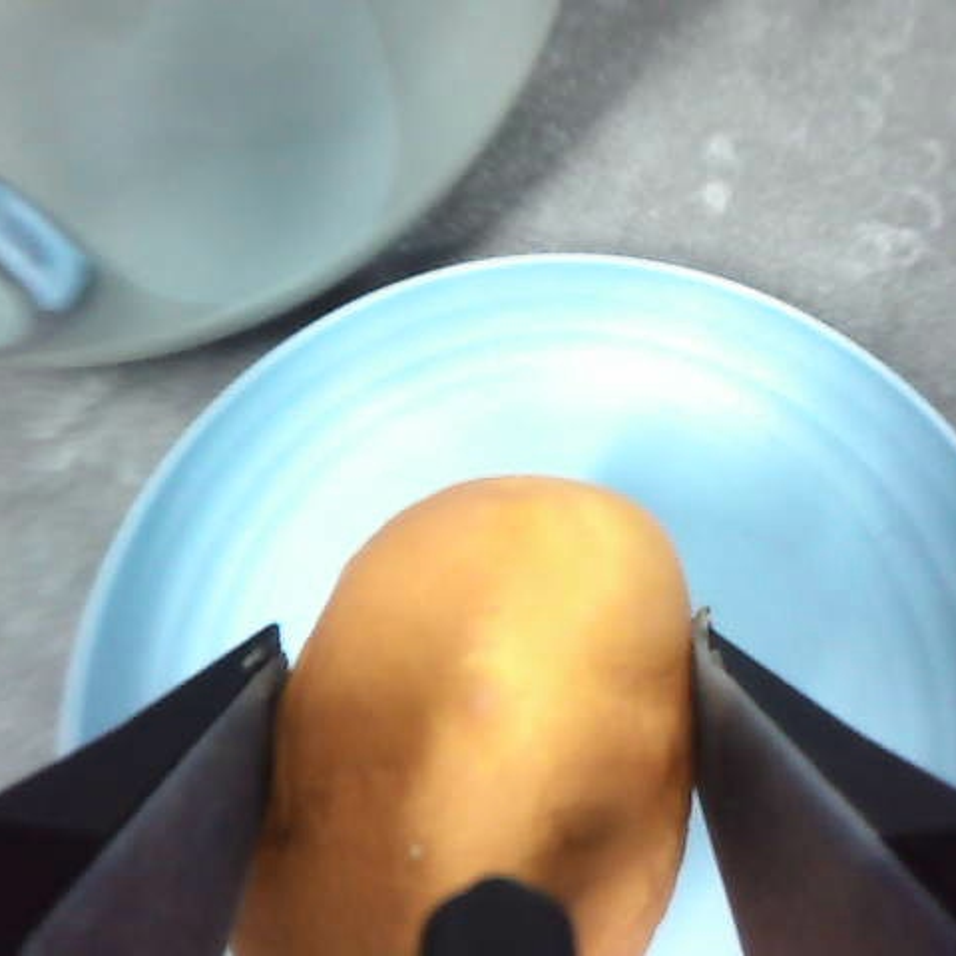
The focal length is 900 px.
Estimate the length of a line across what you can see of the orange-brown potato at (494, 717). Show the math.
Real span ≈ 5.2 cm
Edges: (279, 717), (690, 717)
Apparent span = 690 - 279 = 411 px
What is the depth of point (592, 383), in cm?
21.9
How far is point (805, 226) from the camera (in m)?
0.232
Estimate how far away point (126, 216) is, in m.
0.163
